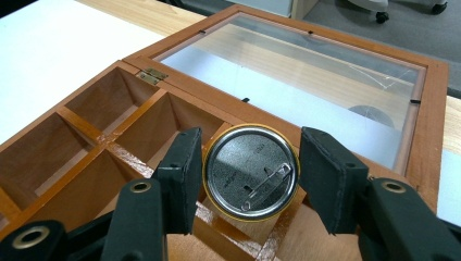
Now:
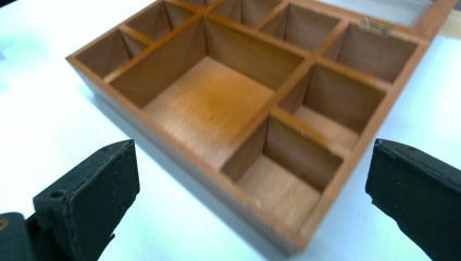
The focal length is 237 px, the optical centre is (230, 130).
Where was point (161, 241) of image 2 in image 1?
out of view
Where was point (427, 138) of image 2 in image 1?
out of view
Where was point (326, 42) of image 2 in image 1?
[285, 220]
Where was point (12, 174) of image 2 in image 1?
out of view
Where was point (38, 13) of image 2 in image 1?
out of view
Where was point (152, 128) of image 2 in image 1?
out of view
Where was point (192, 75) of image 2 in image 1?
hidden
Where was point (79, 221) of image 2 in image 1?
on the gripper
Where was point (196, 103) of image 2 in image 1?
out of view
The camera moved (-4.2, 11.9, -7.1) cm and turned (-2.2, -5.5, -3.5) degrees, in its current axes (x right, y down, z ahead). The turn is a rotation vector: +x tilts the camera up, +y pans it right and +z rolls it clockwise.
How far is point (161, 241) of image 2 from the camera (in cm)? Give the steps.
Match in image 1: out of view, so can't triangulate
Estimated depth ≈ 17.3 cm
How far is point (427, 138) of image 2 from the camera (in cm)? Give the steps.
Match in image 1: out of view, so can't triangulate
Estimated depth ≈ 19.7 cm
